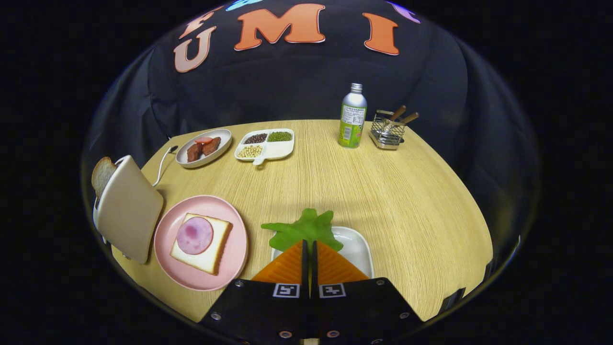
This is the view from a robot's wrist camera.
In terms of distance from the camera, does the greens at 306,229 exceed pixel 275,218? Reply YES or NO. NO
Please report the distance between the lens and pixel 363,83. about 50.0 cm
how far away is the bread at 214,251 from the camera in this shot about 17.6 cm
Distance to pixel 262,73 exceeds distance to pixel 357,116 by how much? about 13.0 cm
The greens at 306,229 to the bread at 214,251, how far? about 15.3 cm
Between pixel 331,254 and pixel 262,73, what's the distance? about 70.0 cm
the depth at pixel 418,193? about 28.6 cm
